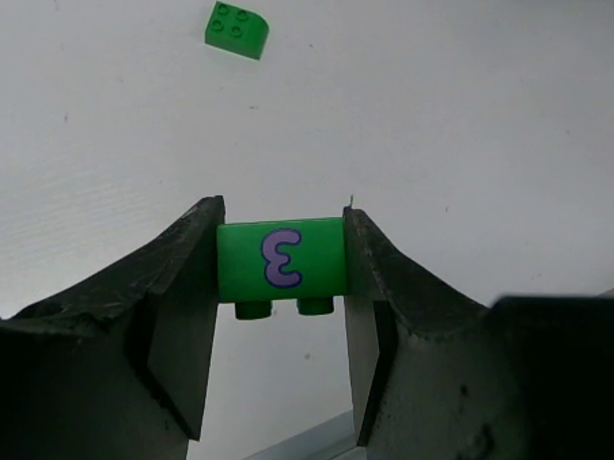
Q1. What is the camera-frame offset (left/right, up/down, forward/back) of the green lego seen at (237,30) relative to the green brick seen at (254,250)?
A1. left by 1.7 inches, then up by 4.7 inches, then forward by 12.7 inches

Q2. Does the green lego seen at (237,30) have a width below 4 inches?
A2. yes

